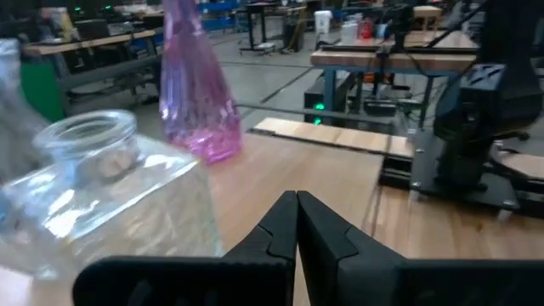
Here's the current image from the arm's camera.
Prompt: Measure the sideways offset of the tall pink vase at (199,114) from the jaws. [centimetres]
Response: 7 cm to the left.

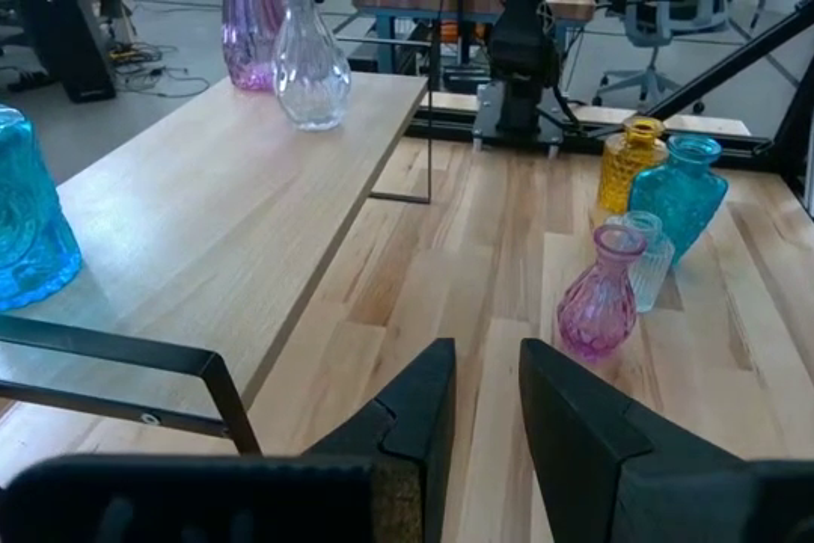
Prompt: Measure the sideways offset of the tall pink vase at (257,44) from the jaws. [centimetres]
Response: 18 cm to the left.

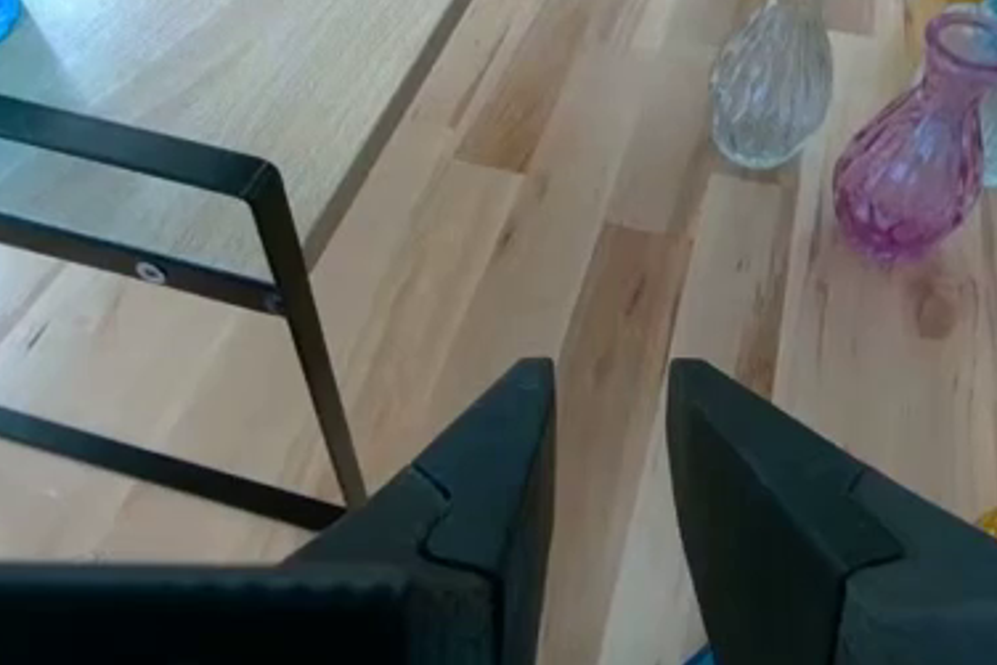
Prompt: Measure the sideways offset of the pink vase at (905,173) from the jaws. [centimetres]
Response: 14 cm to the right.

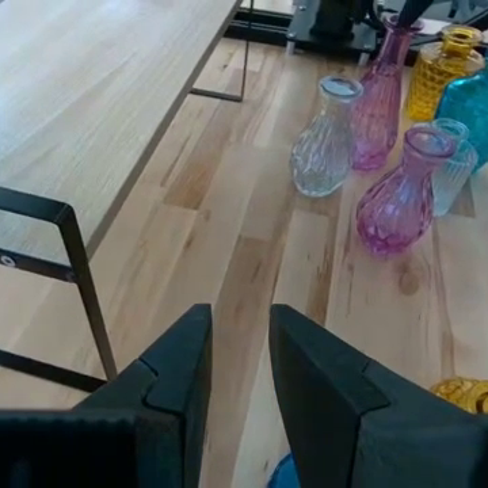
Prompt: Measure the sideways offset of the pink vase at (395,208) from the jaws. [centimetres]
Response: 15 cm to the right.

